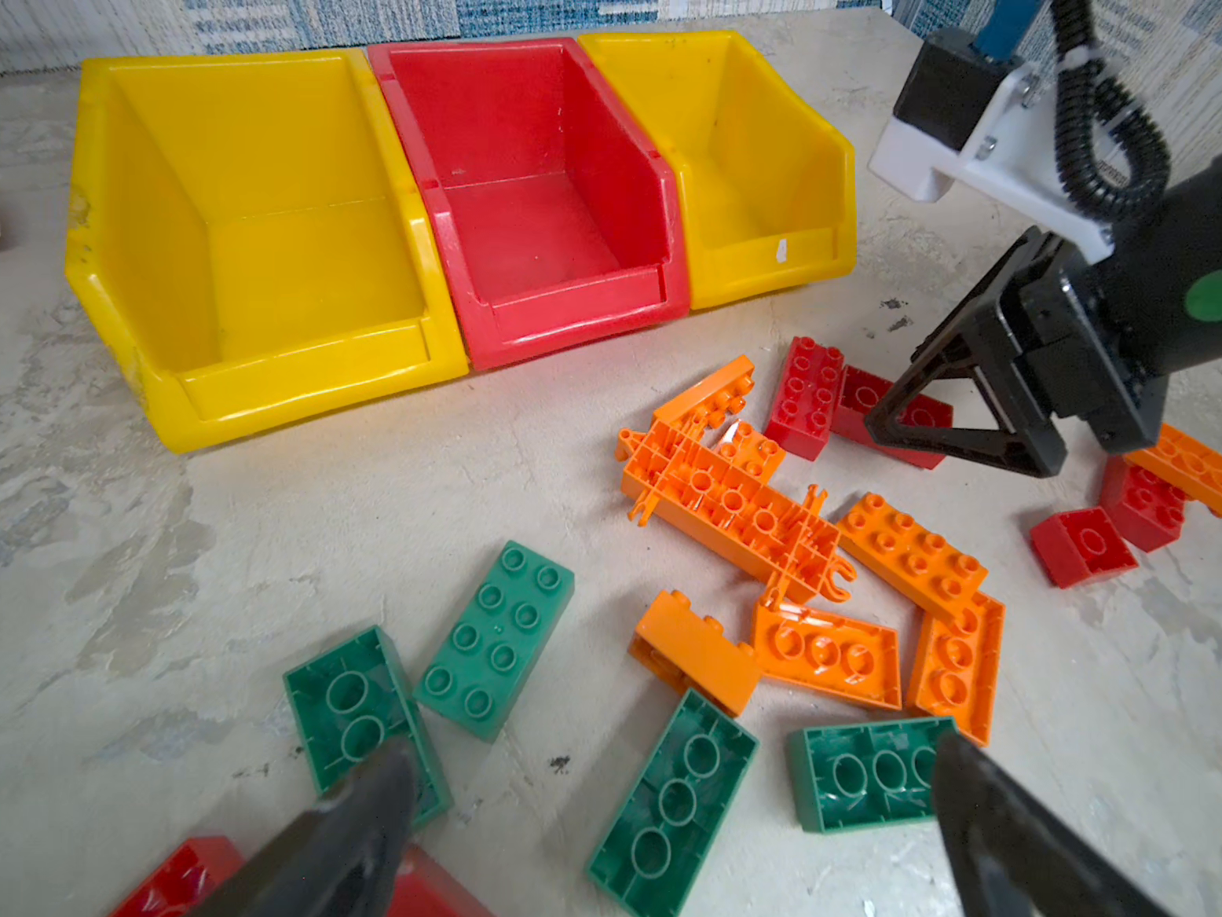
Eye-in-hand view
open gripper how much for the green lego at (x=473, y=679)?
Somewhere near 3.2 centimeters.
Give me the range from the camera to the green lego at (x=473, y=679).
It's about 19.3 centimeters away.
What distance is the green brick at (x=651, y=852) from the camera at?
It's roughly 17.9 centimeters from the lens.
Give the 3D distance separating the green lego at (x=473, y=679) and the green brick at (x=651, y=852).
8.3 centimeters or so.
